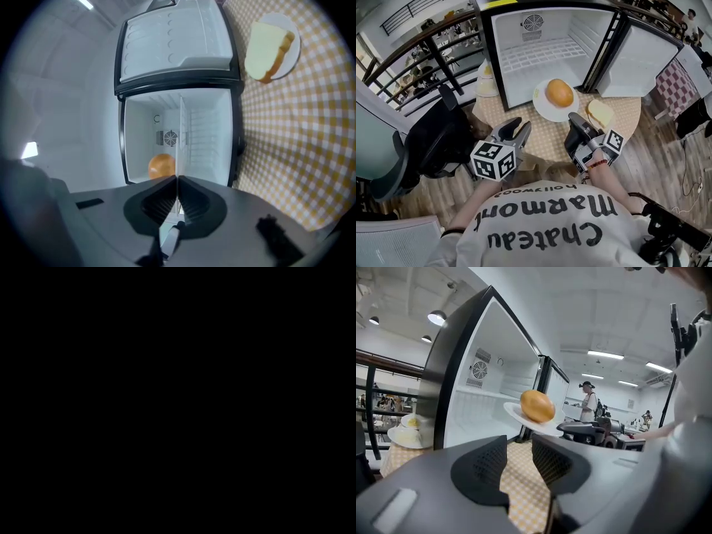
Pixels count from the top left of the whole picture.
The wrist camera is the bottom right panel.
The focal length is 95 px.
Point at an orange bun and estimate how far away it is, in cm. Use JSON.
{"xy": [536, 406], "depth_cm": 20.3}
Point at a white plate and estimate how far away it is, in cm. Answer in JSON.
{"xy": [517, 414], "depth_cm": 20.0}
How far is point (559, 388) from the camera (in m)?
0.63
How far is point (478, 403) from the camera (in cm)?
46.7
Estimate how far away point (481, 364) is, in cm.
42.5
